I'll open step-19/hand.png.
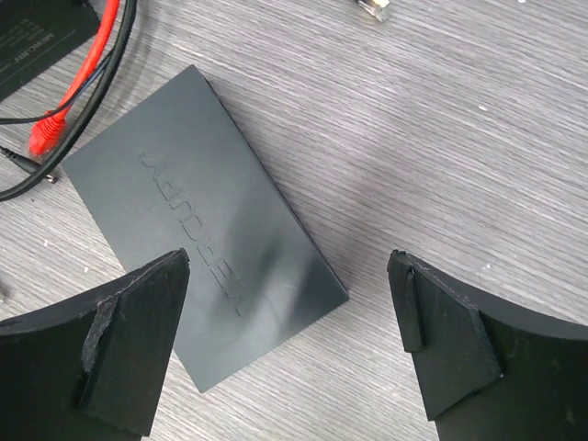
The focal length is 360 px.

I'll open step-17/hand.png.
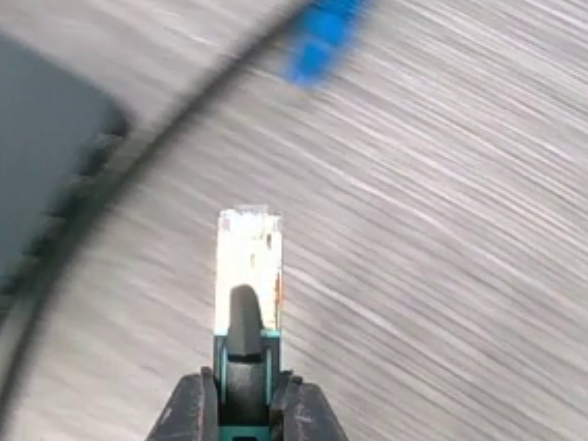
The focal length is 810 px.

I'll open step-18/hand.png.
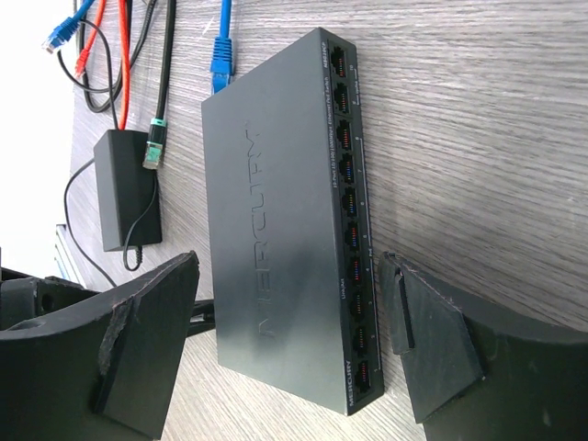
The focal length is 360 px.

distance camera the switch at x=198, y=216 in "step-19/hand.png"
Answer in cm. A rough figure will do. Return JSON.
{"answer_cm": 20}
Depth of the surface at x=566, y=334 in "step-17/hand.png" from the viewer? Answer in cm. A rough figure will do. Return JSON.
{"answer_cm": 24}
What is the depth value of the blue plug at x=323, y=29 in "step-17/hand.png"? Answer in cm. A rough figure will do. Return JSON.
{"answer_cm": 28}
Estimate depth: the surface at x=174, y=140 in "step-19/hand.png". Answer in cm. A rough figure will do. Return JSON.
{"answer_cm": 20}
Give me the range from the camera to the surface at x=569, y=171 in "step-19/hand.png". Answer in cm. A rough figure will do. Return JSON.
{"answer_cm": 20}
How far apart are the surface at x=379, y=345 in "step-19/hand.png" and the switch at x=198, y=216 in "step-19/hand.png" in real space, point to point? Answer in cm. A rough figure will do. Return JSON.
{"answer_cm": 13}
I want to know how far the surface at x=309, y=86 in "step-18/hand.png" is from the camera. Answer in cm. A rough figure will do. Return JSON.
{"answer_cm": 15}
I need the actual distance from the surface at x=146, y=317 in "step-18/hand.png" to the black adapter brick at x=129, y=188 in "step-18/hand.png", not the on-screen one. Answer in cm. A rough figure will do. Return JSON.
{"answer_cm": 25}
